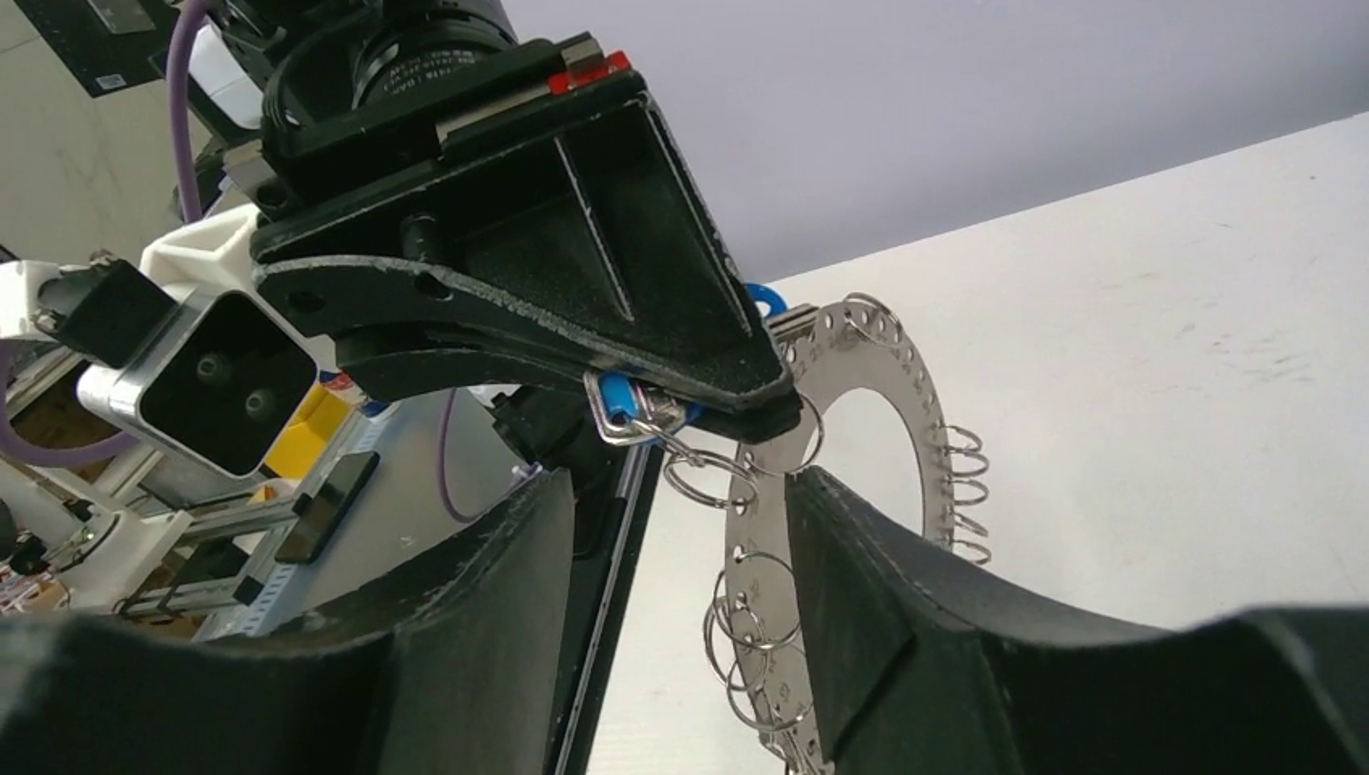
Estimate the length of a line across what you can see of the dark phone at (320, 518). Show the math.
Physical span ≈ 16.0 cm
Opposite edges: (292, 563), (361, 454)
Apparent span = √((361 - 292)² + (563 - 454)²) = 129 px
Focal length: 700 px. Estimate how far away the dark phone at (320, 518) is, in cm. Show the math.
Distance from the camera = focal length · physical span / apparent span = 700 · 16.0 / 129 = 86.8 cm
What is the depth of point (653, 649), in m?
0.527
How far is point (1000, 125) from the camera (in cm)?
69.4
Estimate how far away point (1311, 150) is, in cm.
58.3
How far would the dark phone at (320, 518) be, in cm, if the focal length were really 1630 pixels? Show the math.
Distance from the camera = focal length · physical span / apparent span = 1630 · 16.0 / 129 = 202.2 cm
